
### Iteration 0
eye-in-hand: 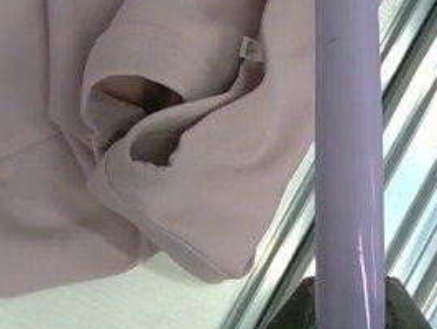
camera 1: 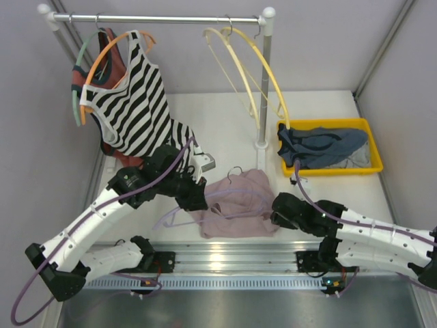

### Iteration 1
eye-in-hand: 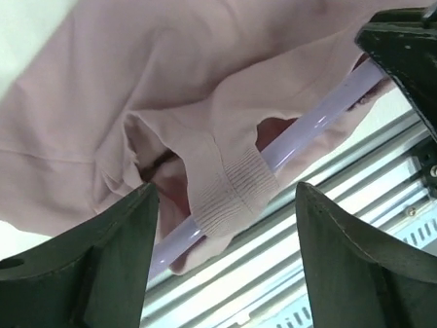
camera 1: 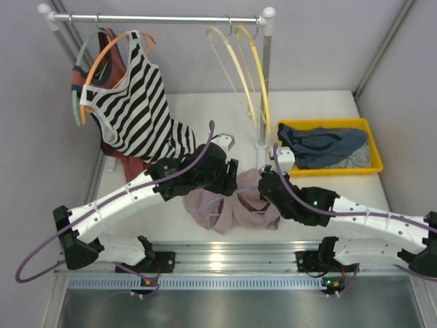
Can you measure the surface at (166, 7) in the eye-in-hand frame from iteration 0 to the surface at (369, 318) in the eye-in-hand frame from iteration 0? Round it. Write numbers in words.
Twenty-two centimetres
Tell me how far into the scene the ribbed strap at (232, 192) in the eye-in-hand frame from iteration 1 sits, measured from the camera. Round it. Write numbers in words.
Eighteen centimetres
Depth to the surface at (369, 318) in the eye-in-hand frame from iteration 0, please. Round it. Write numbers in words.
Ten centimetres
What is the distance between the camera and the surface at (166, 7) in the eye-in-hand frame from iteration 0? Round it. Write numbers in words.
Twenty-nine centimetres
